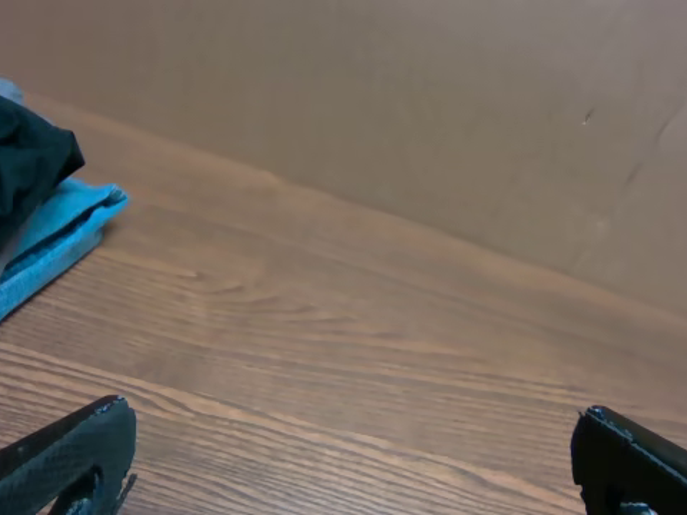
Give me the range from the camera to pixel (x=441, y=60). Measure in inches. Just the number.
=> 21.0
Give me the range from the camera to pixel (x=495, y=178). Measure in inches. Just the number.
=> 23.7
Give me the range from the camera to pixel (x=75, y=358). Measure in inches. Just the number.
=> 11.1
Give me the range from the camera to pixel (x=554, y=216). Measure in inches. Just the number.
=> 24.6
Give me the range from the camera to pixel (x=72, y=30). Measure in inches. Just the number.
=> 20.9
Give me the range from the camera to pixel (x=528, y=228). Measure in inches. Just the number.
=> 25.0
